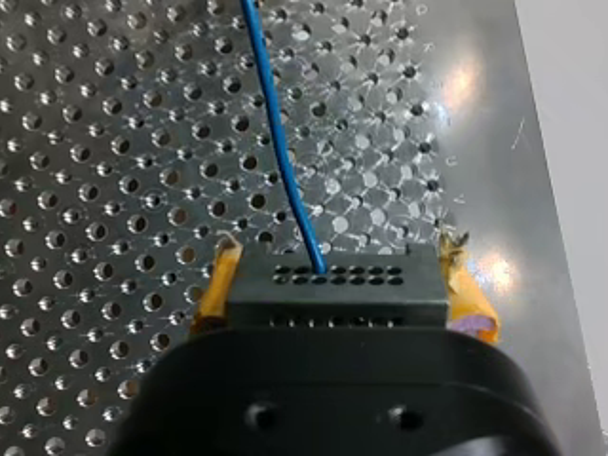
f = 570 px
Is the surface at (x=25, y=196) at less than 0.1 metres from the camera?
No
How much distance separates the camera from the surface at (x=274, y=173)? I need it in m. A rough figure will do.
Approx. 0.29 metres
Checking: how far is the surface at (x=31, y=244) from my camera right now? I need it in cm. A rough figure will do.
Approx. 29 centimetres
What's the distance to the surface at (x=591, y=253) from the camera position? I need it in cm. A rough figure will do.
Approx. 30 centimetres
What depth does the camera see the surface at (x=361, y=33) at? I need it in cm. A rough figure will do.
Approx. 30 centimetres
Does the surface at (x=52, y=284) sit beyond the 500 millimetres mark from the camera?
No
